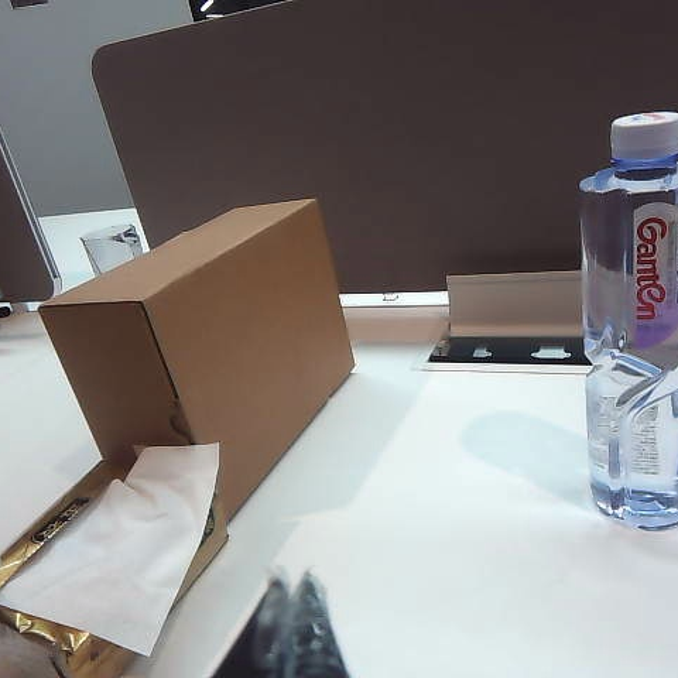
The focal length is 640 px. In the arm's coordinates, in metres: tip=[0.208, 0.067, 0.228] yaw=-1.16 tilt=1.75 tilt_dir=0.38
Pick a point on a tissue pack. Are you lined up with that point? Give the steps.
Tissue pack: pixel (82, 579)
Going straight down, the gripper lands: below the image
Offset right in the image ≈ -0.166 m
Offset up in the image ≈ 0.199 m
Image right, in the arm's axes = (cos(yaw), sin(yaw)) = (cos(-1.16), sin(-1.16)) = (0.399, -0.917)
Image up, in the arm's axes = (-sin(yaw), cos(yaw)) = (0.917, 0.399)
Move = offset right × image right + offset up × image up = -0.166 × (0.399, -0.917) + 0.199 × (0.917, 0.399) = (0.116, 0.232) m
New position = tip + move = (0.208, 0.067) + (0.116, 0.232) = (0.324, 0.299) m
Distance to move = √(0.116² + 0.232²) = 0.259 m
Lined up (within 0.02 m)? 0.259 ≥ 0.02, so no
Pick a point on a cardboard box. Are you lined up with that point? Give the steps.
Cardboard box: pixel (201, 334)
Going straight down, the gripper lands: below the image
Offset right in the image ≈ -0.109 m
Offset up in the image ≈ 0.317 m
Image right, in the arm's axes = (cos(yaw), sin(yaw)) = (cos(-1.16), sin(-1.16)) = (0.399, -0.917)
Image up, in the arm's axes = (-sin(yaw), cos(yaw)) = (0.917, 0.399)
Move = offset right × image right + offset up × image up = -0.109 × (0.399, -0.917) + 0.317 × (0.917, 0.399) = (0.247, 0.226) m
New position = tip + move = (0.208, 0.067) + (0.247, 0.226) = (0.455, 0.293) m
Distance to move = √(0.247² + 0.226²) = 0.335 m
Lined up (within 0.02 m)? 0.335 ≥ 0.02, so no
